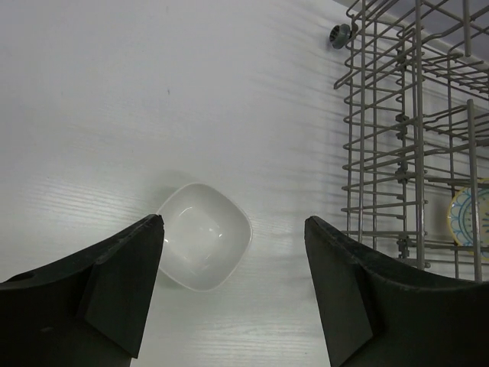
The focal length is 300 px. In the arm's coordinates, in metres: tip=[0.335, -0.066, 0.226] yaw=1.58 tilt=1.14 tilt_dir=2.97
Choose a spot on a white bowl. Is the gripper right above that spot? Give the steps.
White bowl: at (208, 231)
Going straight down, the gripper lands at: (176, 239)
Gap right in the image ≈ 0.037 m
Gap up in the image ≈ 0.010 m
Image right, in the arm's axes = (cos(yaw), sin(yaw)) = (cos(1.58), sin(1.58)) = (-0.009, 1.000)
Image up, in the arm's axes = (-sin(yaw), cos(yaw)) = (-1.000, -0.009)
Move = gap right * image right + gap up * image up = 0.037 * (-0.009, 1.000) + 0.010 * (-1.000, -0.009) = (-0.010, 0.037) m
New position = tip + move = (0.335, -0.066) + (-0.010, 0.037) = (0.325, -0.029) m
Distance to move = sqrt((-0.010)^2 + 0.037^2) = 0.038 m
Lined up (within 0.02 m)? 0.038 >= 0.02, so no
